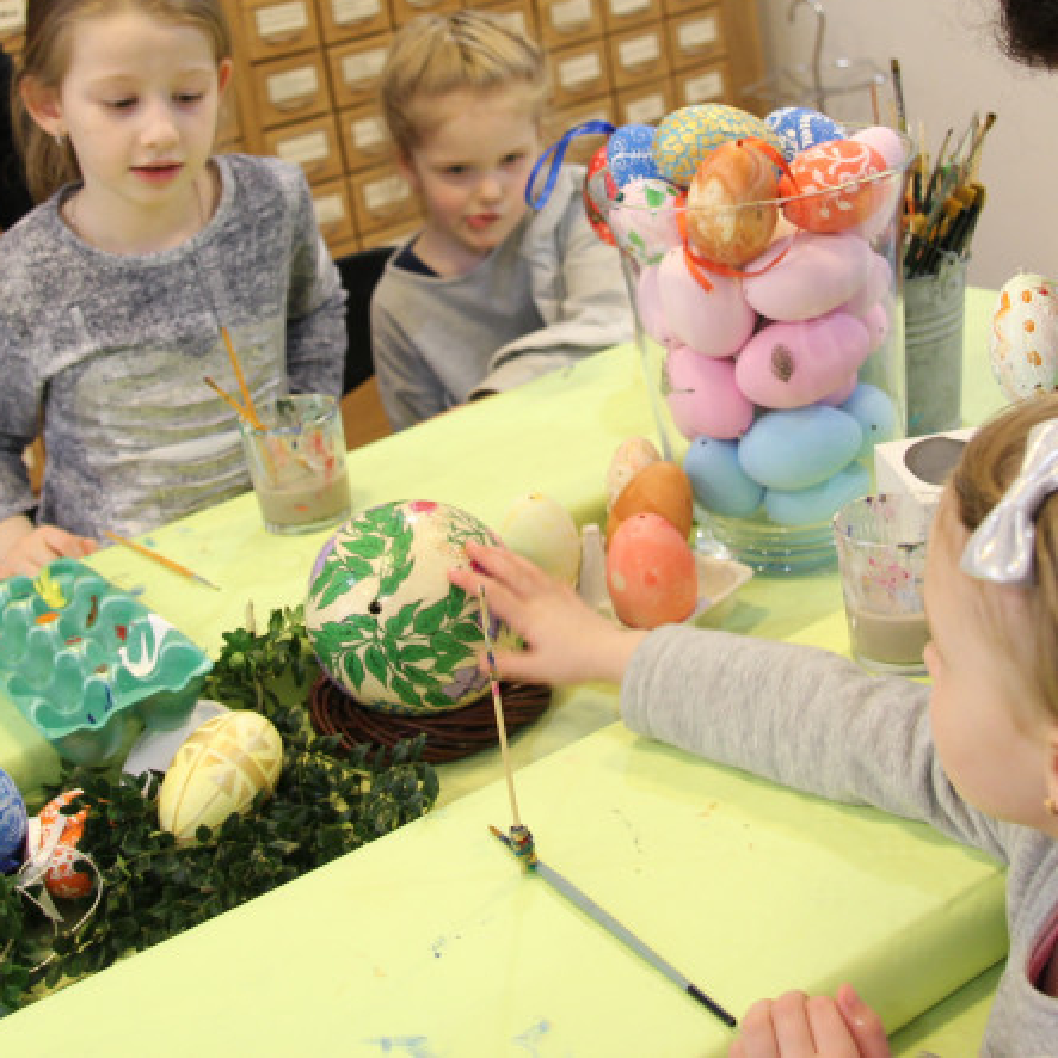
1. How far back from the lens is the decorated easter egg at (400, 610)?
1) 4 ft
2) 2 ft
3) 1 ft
1
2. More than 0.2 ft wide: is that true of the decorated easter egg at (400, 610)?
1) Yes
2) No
1
